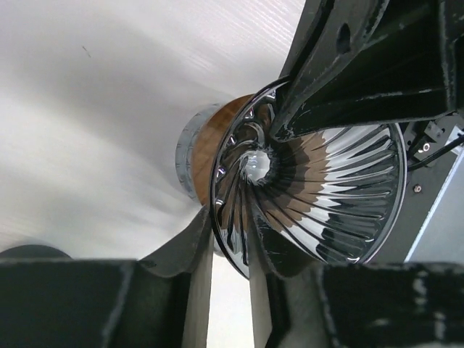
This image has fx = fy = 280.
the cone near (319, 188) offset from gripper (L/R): Right 5.9cm.
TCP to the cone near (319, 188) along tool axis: 3.3cm.
